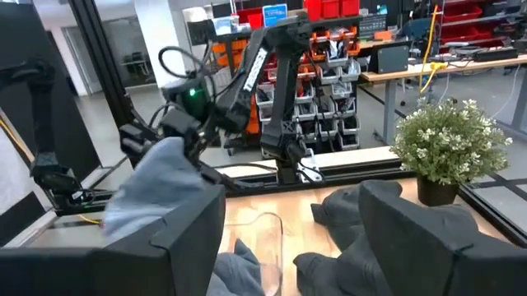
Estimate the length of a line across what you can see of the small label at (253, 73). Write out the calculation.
Actual size: about 9.4 cm
Endpoints: (247, 90), (264, 49)
Size in the image = sqrt((264 - 247)^2 + (90 - 49)^2) = 44 px
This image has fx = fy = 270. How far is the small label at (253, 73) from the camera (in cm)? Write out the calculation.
Distance = focal length * actual size / size in the image = 270 * 9.4 / 44 = 57.7 cm
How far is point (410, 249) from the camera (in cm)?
7.2
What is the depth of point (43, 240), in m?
2.033
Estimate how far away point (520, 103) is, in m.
2.509
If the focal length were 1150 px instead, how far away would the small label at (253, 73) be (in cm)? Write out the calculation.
Distance = focal length * actual size / size in the image = 1150 * 9.4 / 44 = 245.7 cm
